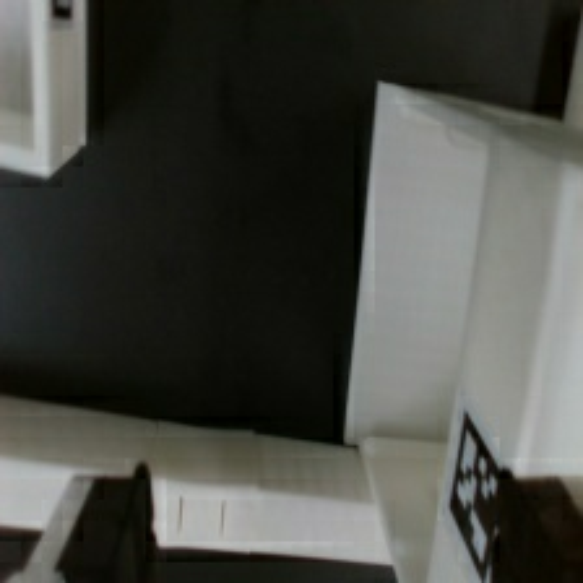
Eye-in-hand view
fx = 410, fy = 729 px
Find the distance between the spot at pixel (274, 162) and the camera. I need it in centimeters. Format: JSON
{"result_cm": 20.3}
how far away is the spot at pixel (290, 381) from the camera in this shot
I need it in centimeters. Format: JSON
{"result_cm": 22.7}
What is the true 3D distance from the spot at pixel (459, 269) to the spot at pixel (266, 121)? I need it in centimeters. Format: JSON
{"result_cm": 11.7}
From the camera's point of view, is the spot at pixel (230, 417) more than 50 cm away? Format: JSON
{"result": false}
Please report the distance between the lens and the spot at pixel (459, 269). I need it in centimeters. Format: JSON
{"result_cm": 23.0}
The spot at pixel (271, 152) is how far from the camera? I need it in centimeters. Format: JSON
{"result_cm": 20.2}
